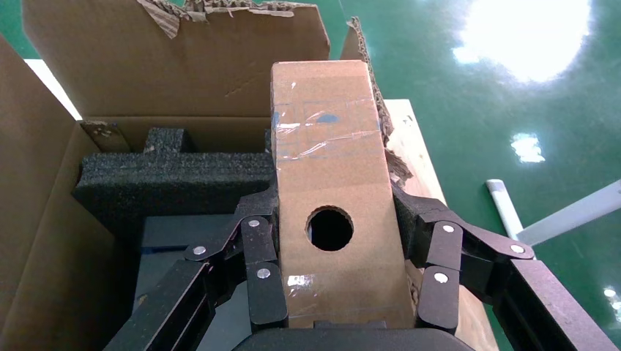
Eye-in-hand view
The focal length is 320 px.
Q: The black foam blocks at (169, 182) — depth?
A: 34.8 cm.
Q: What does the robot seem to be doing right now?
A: Packing or unpacking a cardboard box
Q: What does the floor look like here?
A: It's a glossy green floor with bright light reflections.
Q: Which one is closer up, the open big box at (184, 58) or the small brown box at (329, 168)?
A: The small brown box.
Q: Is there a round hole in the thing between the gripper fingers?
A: Yes, there is.
